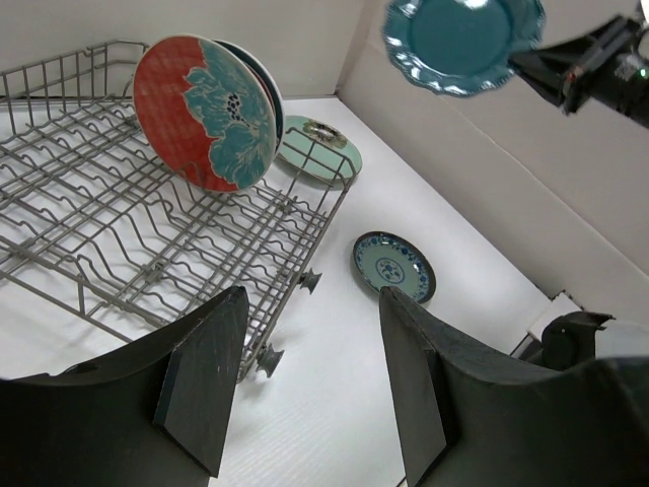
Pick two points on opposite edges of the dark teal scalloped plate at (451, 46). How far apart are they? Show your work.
Actual span ≈ 17.5 cm
Opposite edges: (387, 48), (528, 48)
Span in the image = 528 - 387 = 141 px
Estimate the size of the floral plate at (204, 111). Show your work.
Actual span ≈ 21.0 cm
Opposite edges: (144, 54), (263, 173)
Span in the image = √((263 - 144)² + (173 - 54)²) = 168 px
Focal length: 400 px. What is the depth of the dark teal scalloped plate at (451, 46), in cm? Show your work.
Distance from the camera = focal length · actual span / span in the image = 400 · 17.5 / 141 = 49.6 cm
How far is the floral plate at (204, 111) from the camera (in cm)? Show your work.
Distance from the camera = focal length · actual span / span in the image = 400 · 21.0 / 168 = 50.0 cm
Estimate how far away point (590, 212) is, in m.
0.74
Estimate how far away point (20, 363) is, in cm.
36.4
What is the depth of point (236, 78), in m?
0.49
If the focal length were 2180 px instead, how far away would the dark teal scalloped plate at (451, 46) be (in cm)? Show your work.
Distance from the camera = focal length · actual span / span in the image = 2180 · 17.5 / 141 = 270.6 cm
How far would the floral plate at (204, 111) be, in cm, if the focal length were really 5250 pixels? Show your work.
Distance from the camera = focal length · actual span / span in the image = 5250 · 21.0 / 168 = 656.2 cm
